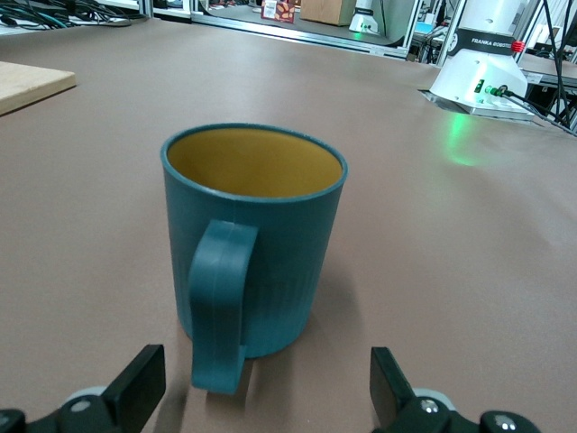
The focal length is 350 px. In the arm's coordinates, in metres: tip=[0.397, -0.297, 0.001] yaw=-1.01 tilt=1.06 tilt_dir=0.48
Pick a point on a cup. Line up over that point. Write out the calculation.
Cup: pixel (257, 244)
Where the gripper would land: (266, 369)
Error right in the picture ≈ -0.009 m
Error up in the picture ≈ 0.002 m
Picture right, in the arm's axes = (cos(yaw), sin(yaw)) = (cos(-1.01), sin(-1.01)) = (0.532, -0.847)
Picture up, in the arm's axes = (-sin(yaw), cos(yaw)) = (0.847, 0.532)
Move = error right × picture right + error up × picture up = -0.009 × (0.532, -0.847) + 0.002 × (0.847, 0.532) = (-0.003, 0.009) m
Target = tip + move = (0.397, -0.297) + (-0.003, 0.009) = (0.394, -0.288) m
Length of the move = √((-0.003)² + 0.009²) = 0.009 m
Lined up to begin with (within 0.02 m)? 0.009 < 0.02, so yes
